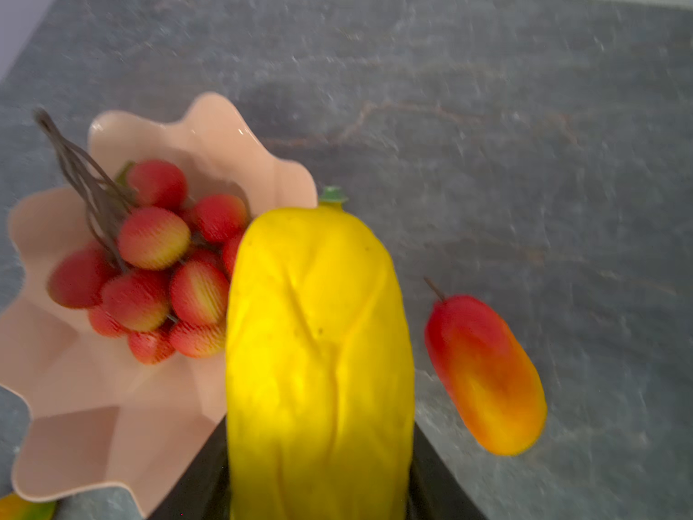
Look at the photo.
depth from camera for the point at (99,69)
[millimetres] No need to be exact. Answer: 330 millimetres
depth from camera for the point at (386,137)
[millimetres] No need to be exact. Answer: 256 millimetres
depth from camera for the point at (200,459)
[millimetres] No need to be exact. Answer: 71 millimetres
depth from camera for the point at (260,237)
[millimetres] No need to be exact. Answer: 63 millimetres
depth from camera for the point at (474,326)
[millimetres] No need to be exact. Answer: 177 millimetres
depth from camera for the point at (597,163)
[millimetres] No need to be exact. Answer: 230 millimetres
